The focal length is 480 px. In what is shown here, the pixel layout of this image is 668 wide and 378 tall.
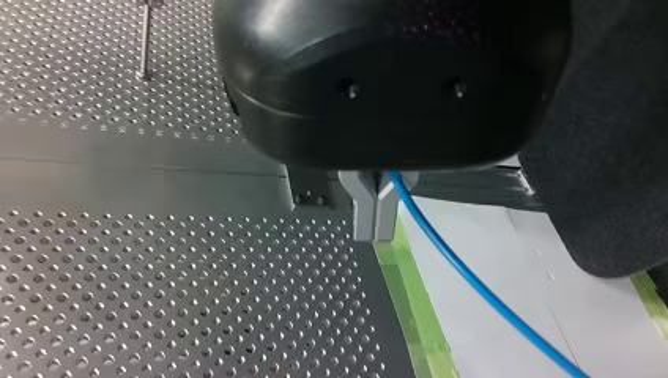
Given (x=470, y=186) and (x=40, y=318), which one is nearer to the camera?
(x=40, y=318)

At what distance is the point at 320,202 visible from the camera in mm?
587

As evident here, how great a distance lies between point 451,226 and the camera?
2.121 feet

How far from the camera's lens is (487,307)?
579mm

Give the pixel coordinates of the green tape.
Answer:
[410,292]

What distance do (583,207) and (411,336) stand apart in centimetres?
34.5

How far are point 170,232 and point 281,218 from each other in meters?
0.123

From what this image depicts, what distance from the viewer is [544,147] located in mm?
748

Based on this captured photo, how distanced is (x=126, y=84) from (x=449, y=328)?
19.30 inches

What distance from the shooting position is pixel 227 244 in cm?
50.9

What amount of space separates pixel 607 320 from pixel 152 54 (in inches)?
27.81

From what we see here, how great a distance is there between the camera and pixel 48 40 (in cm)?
60.2

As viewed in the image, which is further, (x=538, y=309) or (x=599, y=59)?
(x=599, y=59)

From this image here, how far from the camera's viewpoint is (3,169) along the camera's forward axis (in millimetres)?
474

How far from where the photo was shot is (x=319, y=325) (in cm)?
48.6

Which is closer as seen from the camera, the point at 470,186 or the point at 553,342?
the point at 553,342

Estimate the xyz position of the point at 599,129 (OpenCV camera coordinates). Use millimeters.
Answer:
(358, -102, 663)

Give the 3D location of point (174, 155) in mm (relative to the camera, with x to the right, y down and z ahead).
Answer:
(-192, -57, 558)
